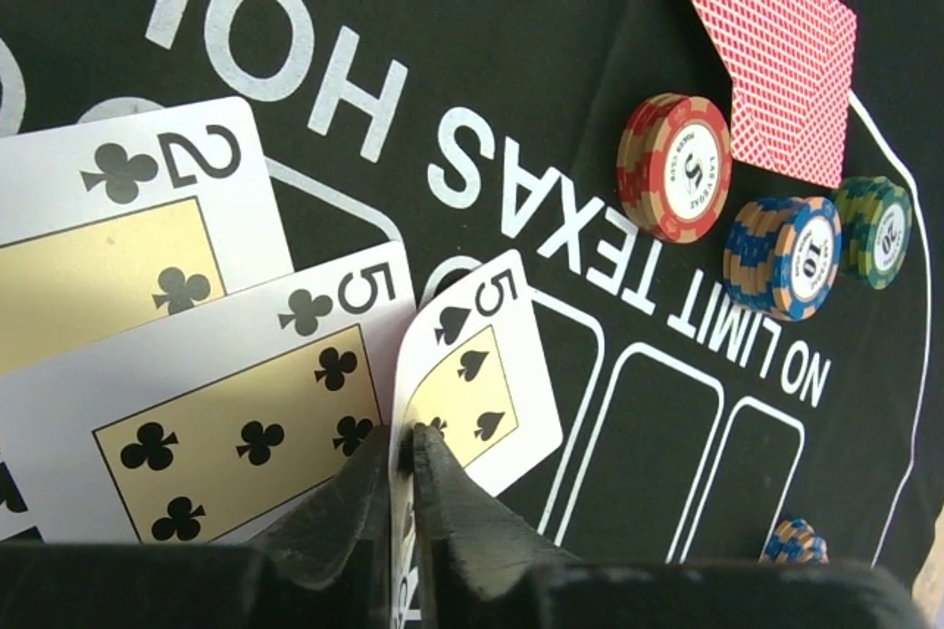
To get the red-backed card at (784, 40) sharp after focusing on the playing card at (178, 426), would the focus have to move closer in?
a. yes b. no
Answer:
b
Which direction, left or right, must x grow across the image so that the red-backed card at (784, 40) gets a larger x than the playing card at (178, 426)?
a. right b. left
Answer:
a
If a divider is placed between the red-backed card at (784, 40) and the playing card at (178, 426), on which side of it in the image does the playing card at (178, 426) end up, left or right?
a. right b. left
Answer:
b
